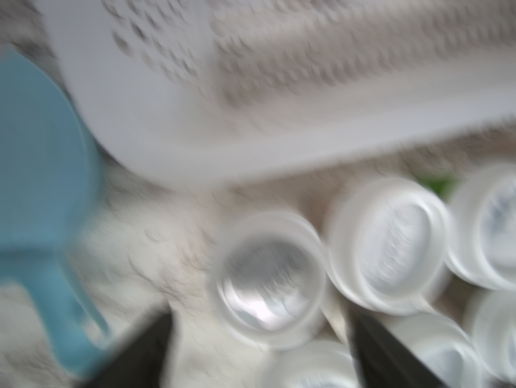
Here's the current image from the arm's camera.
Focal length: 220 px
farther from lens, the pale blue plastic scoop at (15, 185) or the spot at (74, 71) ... The pale blue plastic scoop at (15, 185)
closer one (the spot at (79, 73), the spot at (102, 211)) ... The spot at (79, 73)
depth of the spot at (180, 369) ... 19.9 cm
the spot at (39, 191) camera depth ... 16.7 cm
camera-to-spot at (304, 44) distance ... 16.6 cm
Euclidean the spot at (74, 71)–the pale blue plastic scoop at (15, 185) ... 15.8 cm
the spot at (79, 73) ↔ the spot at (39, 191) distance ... 14.8 cm
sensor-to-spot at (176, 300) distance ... 19.0 cm
